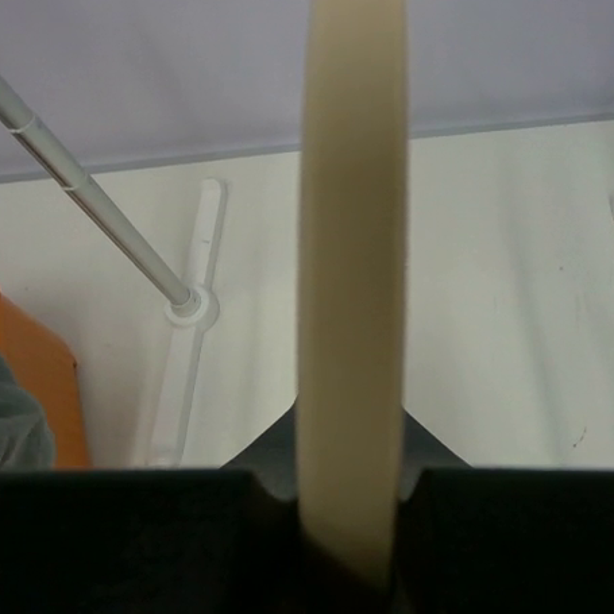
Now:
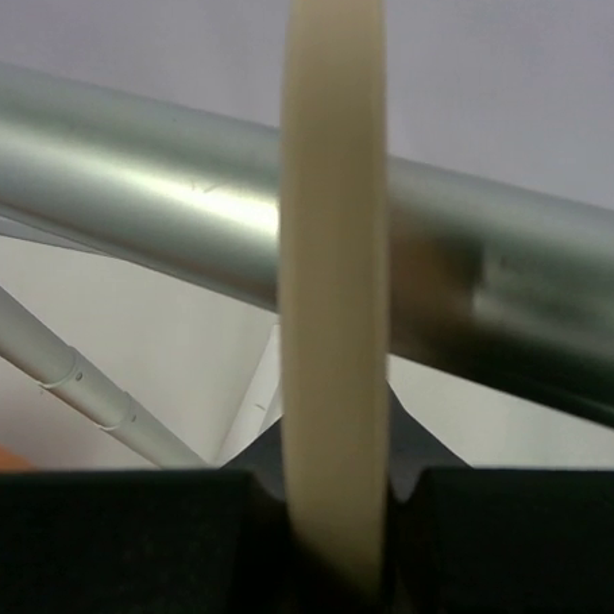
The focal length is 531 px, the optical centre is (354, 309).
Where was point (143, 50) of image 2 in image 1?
out of view
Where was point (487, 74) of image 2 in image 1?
out of view
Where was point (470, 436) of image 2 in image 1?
hidden
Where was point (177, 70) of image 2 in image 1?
out of view
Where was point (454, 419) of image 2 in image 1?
hidden
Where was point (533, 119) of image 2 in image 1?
out of view
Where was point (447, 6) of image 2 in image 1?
out of view
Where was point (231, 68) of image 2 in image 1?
out of view
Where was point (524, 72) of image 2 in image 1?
out of view
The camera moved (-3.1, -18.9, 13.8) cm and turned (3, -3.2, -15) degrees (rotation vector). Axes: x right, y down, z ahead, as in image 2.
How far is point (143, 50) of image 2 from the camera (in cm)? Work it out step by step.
In image 1: out of view, so can't triangulate
Estimated depth ≈ 40.9 cm
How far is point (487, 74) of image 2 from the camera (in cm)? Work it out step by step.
In image 1: out of view, so can't triangulate
Estimated depth ≈ 35.5 cm
